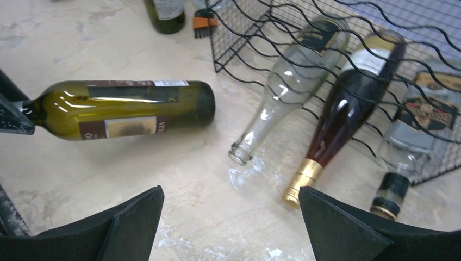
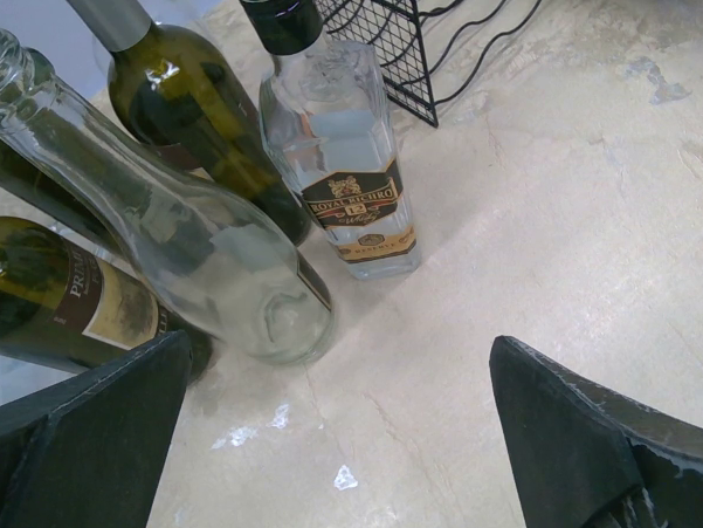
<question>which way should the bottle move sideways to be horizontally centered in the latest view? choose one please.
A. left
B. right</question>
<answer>B</answer>
